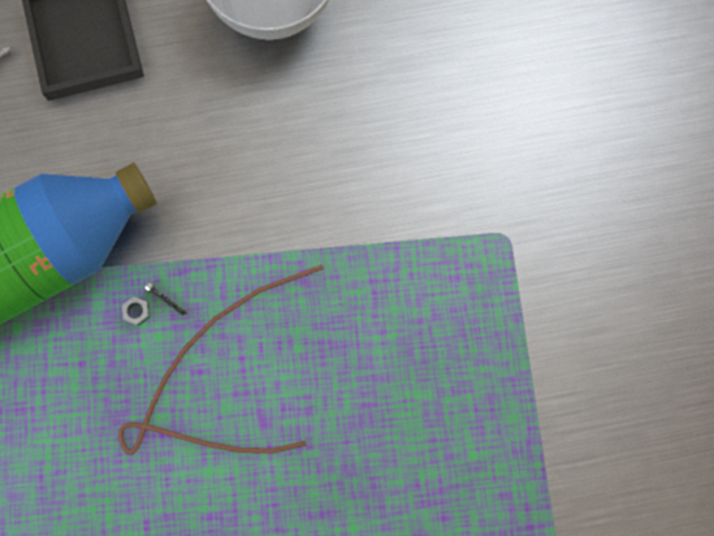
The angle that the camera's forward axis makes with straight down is 11 degrees.
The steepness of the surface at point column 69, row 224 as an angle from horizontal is 38 degrees.
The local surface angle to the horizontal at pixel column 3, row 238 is 5 degrees.
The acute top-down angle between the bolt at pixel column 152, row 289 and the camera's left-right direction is 36 degrees.
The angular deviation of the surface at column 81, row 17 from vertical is 90 degrees.
